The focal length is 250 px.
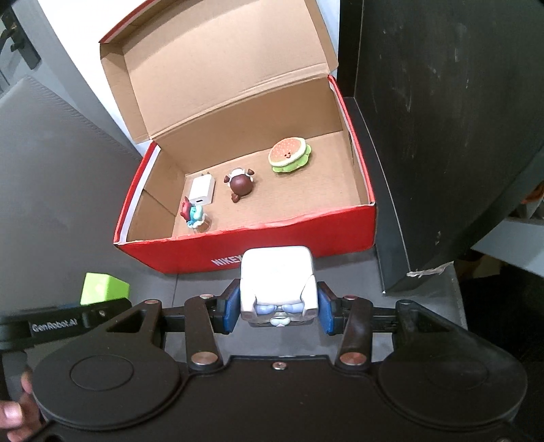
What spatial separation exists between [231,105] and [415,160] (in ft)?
0.855

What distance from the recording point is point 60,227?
258mm

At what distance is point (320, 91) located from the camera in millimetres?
315

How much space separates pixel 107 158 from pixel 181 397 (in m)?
0.439

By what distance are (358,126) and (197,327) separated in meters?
0.390

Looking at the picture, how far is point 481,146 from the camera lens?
12.6 cm

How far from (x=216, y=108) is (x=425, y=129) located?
0.283m

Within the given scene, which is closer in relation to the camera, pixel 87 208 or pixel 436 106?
pixel 436 106

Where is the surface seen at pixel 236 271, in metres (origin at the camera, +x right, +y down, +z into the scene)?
(-0.056, 0.062, 0.329)

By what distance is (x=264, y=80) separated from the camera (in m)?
0.311

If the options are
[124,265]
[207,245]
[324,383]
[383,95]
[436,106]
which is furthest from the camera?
[124,265]

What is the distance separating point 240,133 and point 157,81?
6.70 inches

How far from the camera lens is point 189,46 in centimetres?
29.5

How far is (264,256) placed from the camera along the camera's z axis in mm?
138

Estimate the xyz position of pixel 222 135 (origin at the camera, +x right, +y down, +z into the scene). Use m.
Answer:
(-0.092, -0.144, 0.390)

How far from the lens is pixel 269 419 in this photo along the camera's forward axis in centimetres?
3.9

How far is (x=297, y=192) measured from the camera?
0.357 meters

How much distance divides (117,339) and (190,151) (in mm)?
410

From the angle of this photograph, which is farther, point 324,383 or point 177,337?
point 177,337

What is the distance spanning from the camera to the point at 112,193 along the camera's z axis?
13.82 inches

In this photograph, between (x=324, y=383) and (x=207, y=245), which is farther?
(x=207, y=245)

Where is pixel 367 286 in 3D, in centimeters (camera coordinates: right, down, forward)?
(9.6, 6.8, 26.2)

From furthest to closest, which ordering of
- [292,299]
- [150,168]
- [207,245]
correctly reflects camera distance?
[150,168] → [207,245] → [292,299]
